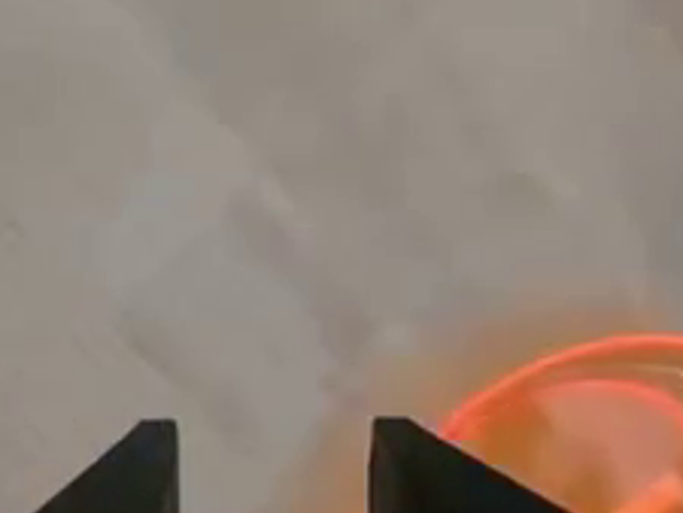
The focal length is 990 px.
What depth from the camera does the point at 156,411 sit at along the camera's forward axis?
220 mm

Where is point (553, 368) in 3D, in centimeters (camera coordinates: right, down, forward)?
(5.3, 2.9, 26.6)

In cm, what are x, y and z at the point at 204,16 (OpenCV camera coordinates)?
(-2.8, -4.8, 19.8)

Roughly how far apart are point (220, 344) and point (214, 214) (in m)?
0.031

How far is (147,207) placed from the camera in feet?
0.671

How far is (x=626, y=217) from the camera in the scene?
0.862 ft

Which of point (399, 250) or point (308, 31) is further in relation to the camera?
point (399, 250)

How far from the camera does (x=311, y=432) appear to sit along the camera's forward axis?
240 millimetres

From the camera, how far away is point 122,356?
212 mm

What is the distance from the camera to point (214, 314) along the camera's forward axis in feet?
0.718

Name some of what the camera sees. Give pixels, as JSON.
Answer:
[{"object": "orange plate", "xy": [572, 496]}]

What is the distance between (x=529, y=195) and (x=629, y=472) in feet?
0.304

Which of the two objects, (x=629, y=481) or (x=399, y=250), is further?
(x=629, y=481)

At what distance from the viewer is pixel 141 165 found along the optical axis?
0.201 m

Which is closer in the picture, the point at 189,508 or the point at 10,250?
the point at 10,250

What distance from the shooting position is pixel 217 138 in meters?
0.207

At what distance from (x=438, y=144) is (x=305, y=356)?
57mm
